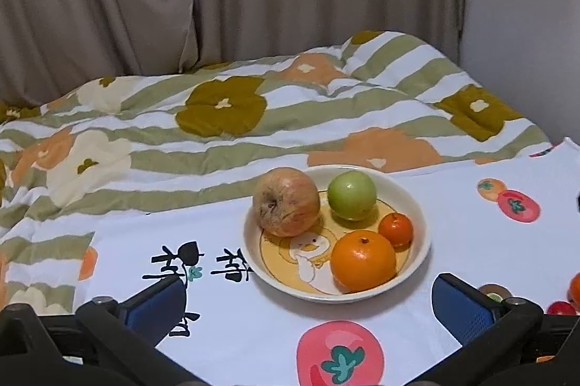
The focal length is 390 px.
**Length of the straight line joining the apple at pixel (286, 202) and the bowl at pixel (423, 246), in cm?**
14.3 cm

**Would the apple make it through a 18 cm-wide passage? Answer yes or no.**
yes

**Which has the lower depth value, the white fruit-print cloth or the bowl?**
the bowl

